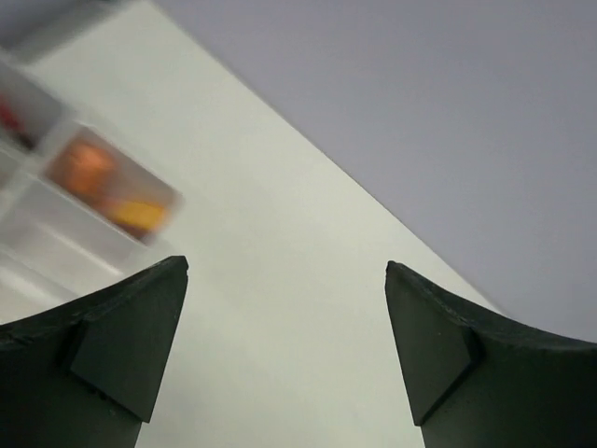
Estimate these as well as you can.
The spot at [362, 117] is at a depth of 49.8 centimetres.
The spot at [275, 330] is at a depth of 44.6 centimetres.
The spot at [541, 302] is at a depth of 62.9 centimetres.
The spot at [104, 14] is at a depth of 45.6 centimetres.
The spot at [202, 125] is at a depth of 47.9 centimetres.
